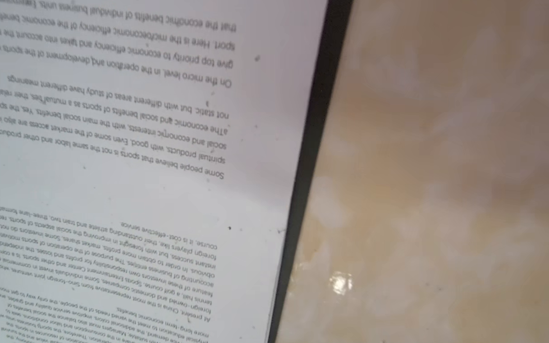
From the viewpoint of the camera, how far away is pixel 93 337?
17.5 cm

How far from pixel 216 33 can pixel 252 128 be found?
0.124 feet

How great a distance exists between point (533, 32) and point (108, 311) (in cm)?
23.4

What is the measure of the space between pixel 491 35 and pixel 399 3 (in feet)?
0.115

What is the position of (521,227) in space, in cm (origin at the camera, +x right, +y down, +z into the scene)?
(10.4, 2.3, 13.9)

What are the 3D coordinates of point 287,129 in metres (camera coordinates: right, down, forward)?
(0.005, -0.016, 0.131)

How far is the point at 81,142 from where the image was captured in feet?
0.468

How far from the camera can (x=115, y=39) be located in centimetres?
12.9

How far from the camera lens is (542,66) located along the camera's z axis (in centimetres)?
12.5

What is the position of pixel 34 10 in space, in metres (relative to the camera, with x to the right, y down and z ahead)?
(-0.106, -0.066, 0.129)

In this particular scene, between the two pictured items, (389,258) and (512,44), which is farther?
(389,258)

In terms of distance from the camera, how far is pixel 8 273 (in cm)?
16.7

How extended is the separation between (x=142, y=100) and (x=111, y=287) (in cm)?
10.5

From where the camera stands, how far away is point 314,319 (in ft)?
0.523

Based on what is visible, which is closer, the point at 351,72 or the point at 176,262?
the point at 351,72

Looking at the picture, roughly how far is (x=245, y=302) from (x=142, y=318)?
6.6cm

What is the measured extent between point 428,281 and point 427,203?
37 millimetres

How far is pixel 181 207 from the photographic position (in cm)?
14.6

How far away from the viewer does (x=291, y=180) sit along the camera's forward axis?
136mm

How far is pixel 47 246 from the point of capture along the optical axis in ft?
0.526
